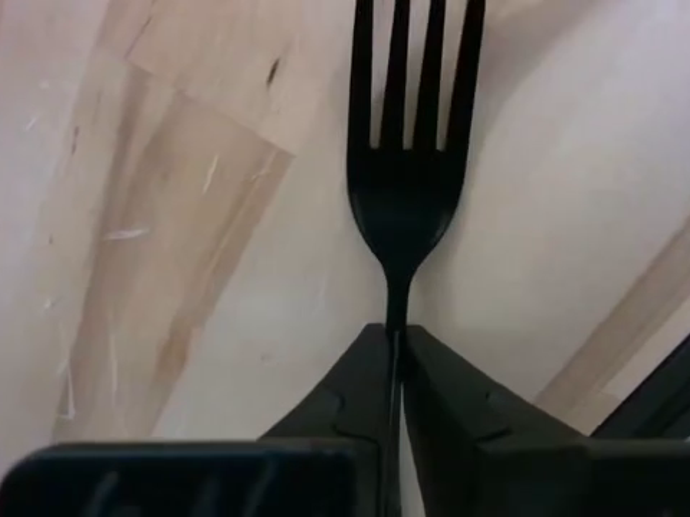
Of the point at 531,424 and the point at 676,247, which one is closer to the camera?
the point at 531,424

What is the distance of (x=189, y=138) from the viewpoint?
0.093m

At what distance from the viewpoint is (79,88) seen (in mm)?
91

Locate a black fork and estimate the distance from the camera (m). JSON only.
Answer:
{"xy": [408, 158], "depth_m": 0.086}

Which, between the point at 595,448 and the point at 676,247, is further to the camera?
the point at 676,247

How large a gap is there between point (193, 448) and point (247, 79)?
0.072 metres

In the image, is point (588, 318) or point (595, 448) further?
point (588, 318)

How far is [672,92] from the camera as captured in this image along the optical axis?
0.276 feet

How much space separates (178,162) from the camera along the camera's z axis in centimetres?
9.5

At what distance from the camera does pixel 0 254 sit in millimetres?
106

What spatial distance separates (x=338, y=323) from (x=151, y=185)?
5.0cm

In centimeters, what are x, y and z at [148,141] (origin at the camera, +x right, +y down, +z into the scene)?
(-3.9, -2.4, 9.4)

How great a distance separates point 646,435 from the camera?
11.1cm

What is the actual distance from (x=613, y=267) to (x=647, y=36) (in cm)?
4.5

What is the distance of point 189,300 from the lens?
0.349ft

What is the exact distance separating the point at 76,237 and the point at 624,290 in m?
0.120

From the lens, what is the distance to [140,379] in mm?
116

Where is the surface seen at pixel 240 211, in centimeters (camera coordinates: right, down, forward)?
(-2.2, -1.0, 9.8)
